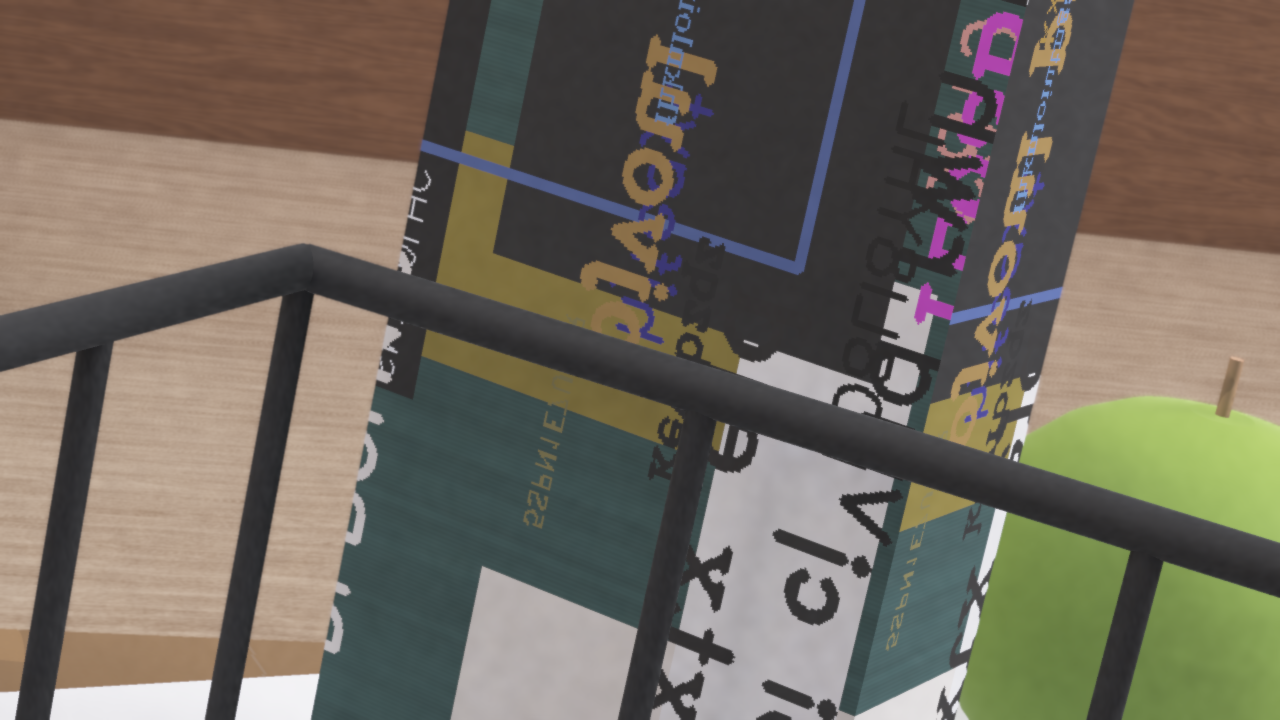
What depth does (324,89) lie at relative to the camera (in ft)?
13.501

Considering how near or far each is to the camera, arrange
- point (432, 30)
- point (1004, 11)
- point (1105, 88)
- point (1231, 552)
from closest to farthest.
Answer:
1. point (1231, 552)
2. point (1004, 11)
3. point (1105, 88)
4. point (432, 30)

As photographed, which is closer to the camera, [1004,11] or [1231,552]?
[1231,552]

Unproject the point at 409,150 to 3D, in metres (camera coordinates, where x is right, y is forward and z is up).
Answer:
(-0.324, 4.201, 0.295)

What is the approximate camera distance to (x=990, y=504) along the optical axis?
36.6 cm

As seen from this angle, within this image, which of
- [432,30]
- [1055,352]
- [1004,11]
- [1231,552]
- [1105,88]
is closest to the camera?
[1231,552]

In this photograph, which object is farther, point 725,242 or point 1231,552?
point 725,242

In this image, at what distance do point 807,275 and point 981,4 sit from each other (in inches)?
1.71

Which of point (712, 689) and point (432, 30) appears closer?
point (712, 689)

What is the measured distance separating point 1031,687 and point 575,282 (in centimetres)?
12.6

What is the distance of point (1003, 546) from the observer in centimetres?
49.9

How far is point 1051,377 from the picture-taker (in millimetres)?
3746

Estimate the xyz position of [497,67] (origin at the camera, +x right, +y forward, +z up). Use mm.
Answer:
(-20, 417, 41)

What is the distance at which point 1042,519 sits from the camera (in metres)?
0.364

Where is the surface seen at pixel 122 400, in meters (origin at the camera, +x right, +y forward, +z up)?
(-0.492, 2.838, -0.038)

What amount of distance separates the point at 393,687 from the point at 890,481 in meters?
0.088

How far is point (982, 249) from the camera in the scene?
38.8cm

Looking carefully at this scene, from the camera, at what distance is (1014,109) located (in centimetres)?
38.3

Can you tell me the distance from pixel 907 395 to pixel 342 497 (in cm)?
232.6

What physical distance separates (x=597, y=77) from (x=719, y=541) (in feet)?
0.215

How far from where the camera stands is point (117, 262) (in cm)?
333.4

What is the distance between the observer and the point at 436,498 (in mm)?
430

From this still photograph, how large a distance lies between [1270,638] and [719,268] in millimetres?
133
